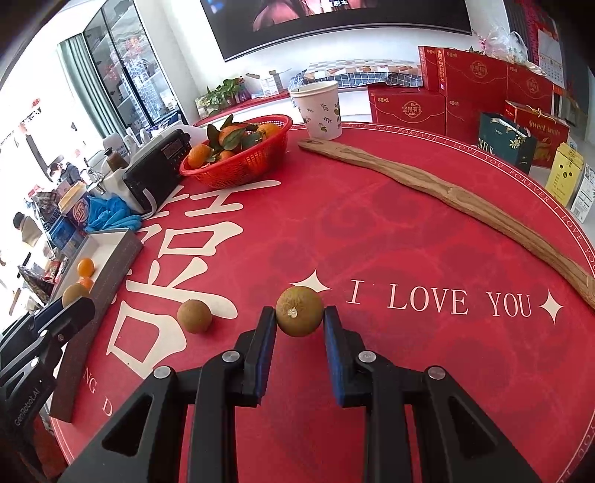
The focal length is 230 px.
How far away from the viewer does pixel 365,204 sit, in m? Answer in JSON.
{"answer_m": 0.198}

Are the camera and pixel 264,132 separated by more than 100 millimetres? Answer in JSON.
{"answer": true}

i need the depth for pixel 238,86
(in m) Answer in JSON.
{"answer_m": 1.401}

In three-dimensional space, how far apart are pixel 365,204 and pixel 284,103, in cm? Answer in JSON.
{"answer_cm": 149.0}

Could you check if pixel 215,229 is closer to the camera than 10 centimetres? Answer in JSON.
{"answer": false}

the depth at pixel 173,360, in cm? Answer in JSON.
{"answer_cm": 14.6}

